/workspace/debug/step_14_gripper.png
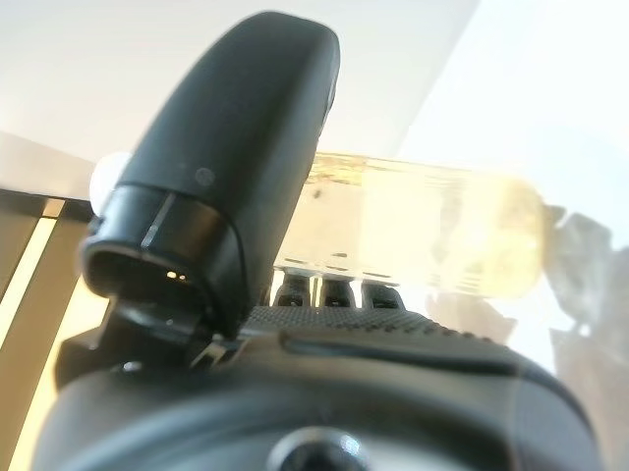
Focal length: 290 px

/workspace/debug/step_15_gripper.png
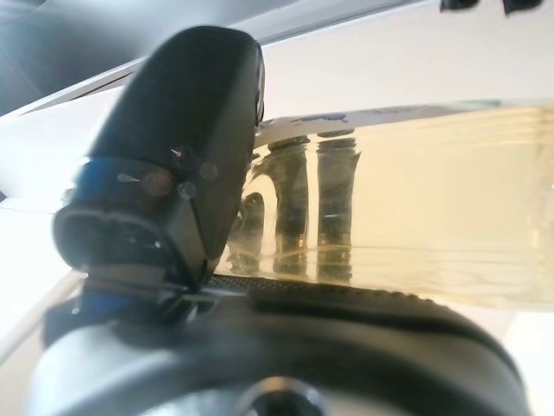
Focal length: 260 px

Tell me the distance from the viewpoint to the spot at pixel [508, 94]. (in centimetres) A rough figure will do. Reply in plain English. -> About 23cm from the camera.
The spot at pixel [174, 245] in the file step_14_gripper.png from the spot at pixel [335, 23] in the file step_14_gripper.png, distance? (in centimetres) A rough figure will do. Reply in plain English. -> roughly 26cm
